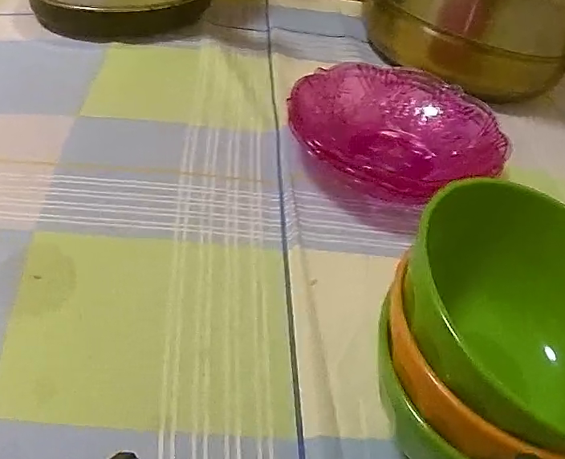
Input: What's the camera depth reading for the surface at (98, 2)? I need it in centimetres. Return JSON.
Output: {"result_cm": 59.1}
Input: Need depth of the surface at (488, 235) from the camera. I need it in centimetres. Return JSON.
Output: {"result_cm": 31.8}
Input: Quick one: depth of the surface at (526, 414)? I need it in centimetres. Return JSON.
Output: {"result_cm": 20.9}
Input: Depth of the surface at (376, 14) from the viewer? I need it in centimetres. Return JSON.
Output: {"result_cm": 64.6}
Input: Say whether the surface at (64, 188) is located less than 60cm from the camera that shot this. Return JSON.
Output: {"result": true}
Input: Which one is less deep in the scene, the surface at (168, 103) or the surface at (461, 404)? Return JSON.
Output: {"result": "surface at (461, 404)"}
